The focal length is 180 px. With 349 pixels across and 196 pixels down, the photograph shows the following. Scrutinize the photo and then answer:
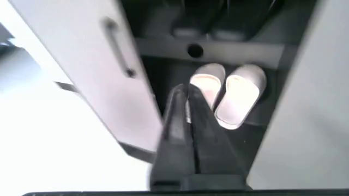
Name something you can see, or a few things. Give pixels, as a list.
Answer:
- white slippers (229, 92)

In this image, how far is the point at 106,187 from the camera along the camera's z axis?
2.166 ft
